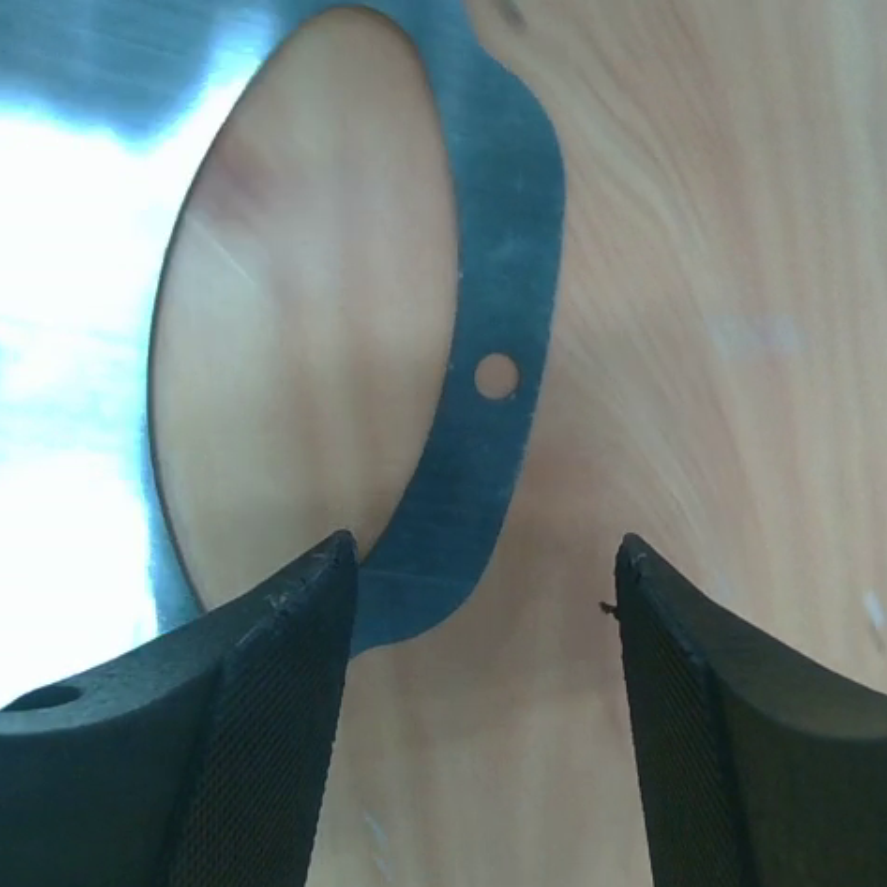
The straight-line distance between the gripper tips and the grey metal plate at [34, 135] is 4.0 inches.
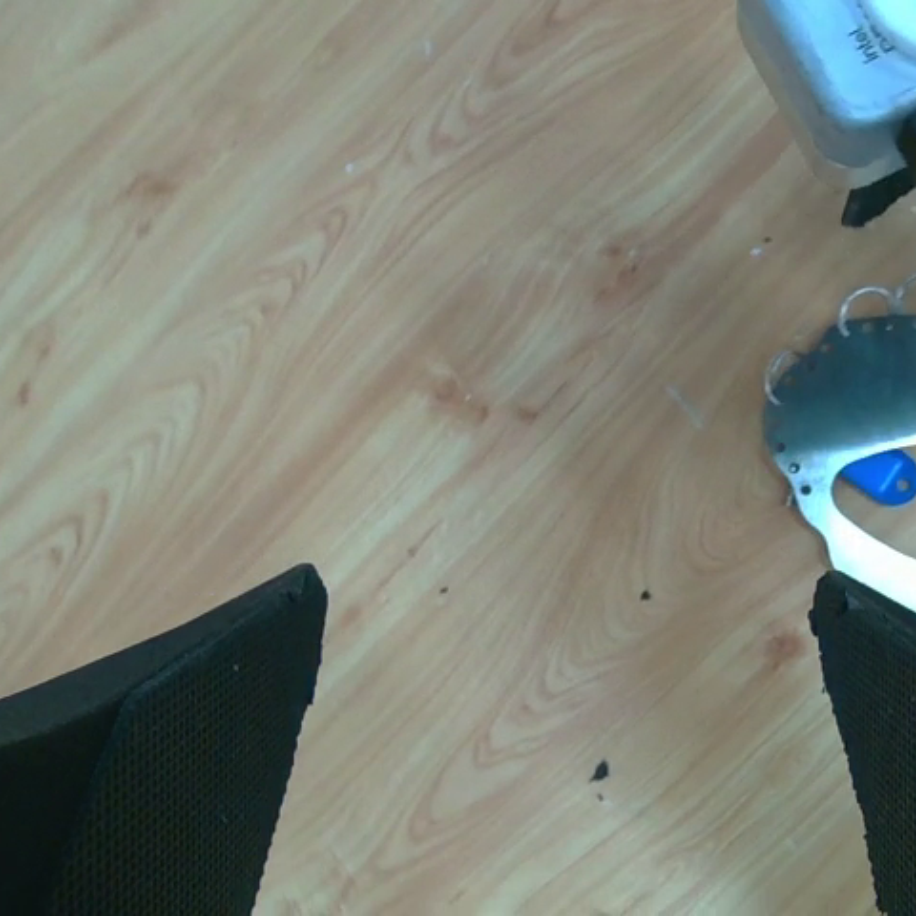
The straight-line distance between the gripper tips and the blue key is 8.5 inches.
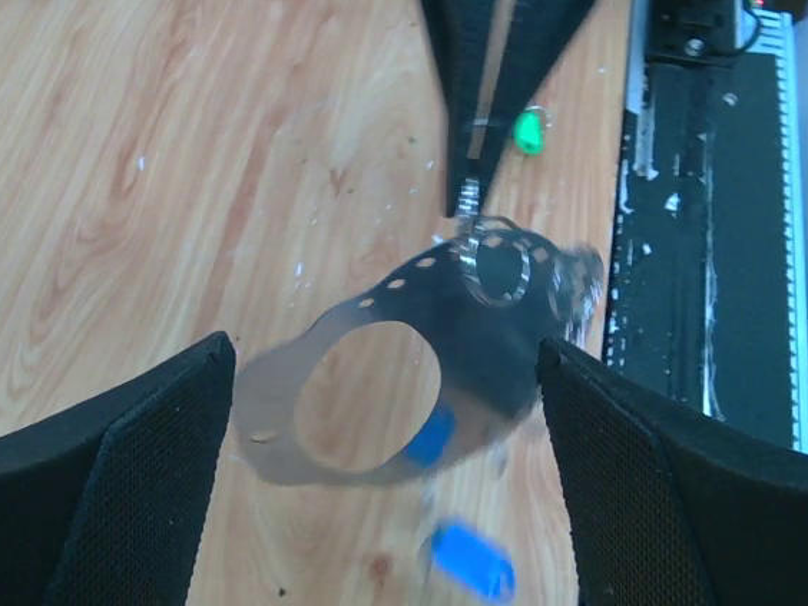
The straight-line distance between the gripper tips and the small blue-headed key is 10.5 inches.
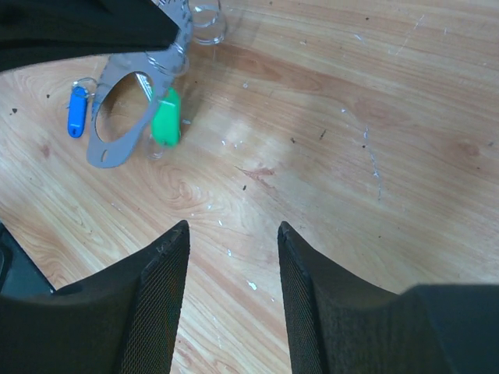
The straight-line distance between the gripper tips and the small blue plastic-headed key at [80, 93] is 8.9 inches.
